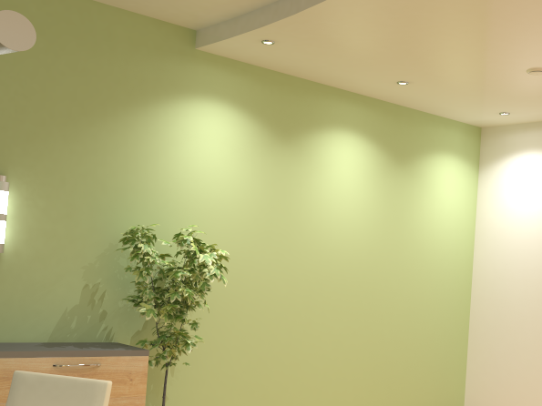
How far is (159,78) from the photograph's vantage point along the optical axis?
20.9ft

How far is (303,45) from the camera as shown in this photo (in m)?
6.28

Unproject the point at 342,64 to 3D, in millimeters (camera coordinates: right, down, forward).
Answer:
(587, -1149, 6773)

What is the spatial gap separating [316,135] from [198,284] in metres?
2.15

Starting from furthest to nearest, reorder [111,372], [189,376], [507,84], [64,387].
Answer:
1. [507,84]
2. [189,376]
3. [111,372]
4. [64,387]

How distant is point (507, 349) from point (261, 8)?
15.4 ft

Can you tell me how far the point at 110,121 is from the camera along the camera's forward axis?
19.9 ft

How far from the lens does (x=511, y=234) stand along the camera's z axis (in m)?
8.66

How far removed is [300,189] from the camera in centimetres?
732

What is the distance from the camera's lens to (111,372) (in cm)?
550

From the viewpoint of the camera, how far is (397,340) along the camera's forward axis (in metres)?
8.16

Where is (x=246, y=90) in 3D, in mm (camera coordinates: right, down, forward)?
(-211, -957, 6935)

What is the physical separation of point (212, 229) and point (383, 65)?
76.8 inches

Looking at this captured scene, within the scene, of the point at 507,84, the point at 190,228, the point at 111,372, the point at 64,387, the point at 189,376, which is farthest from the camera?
the point at 507,84

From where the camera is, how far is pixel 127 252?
242 inches

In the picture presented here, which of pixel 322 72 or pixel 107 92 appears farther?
pixel 322 72

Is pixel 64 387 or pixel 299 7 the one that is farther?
pixel 299 7

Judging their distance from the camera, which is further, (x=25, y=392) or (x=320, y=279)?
(x=320, y=279)

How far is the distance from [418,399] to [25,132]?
16.2 feet

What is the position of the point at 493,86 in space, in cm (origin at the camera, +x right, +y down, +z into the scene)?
(194, -102, 718)

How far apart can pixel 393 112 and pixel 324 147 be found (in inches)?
40.9

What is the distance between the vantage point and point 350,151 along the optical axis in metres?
7.75

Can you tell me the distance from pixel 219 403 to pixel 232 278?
106cm
